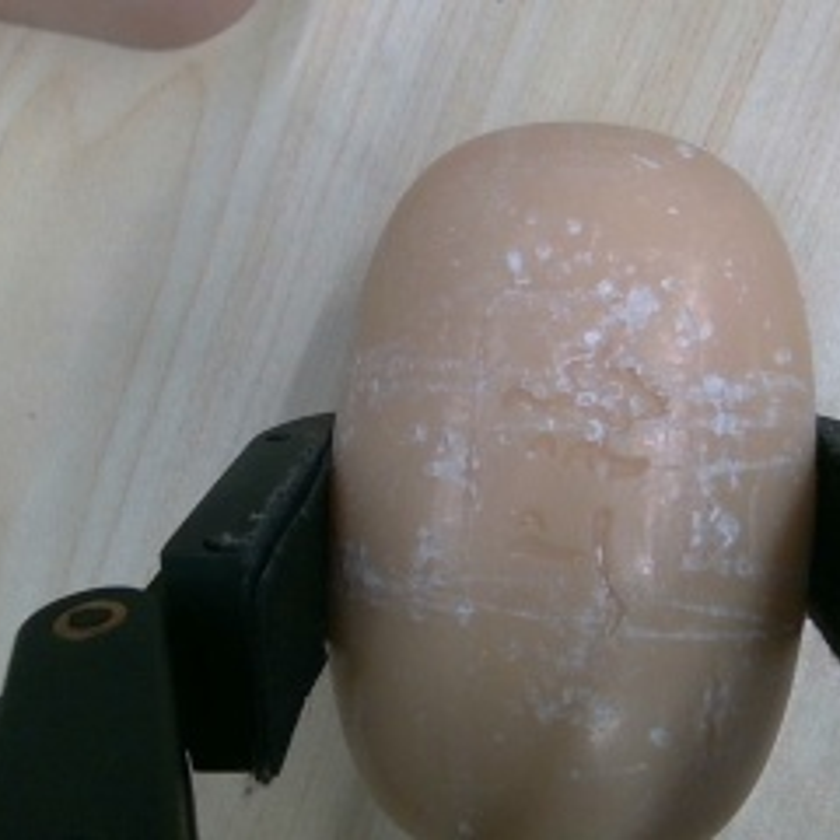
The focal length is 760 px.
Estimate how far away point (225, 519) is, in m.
0.071
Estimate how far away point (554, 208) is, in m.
0.078
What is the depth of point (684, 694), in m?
0.073
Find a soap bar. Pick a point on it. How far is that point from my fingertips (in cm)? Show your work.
Where the fingertips would meet: at (562, 470), depth ~ 11.4 cm
Soap bar: at (579, 474), depth ~ 7.3 cm
Ahead = object depth - fingertip depth = 7.3 - 11.4 = -4.1 cm
Right of the fingertips ~ -0.2 cm
Down from the fingertips ~ -0.2 cm
Distance = sqrt(ahead**2 + right**2 + down**2) = sqrt((-4.1)**2 + (-0.2)**2 + (-0.2)**2) = 4.1 cm
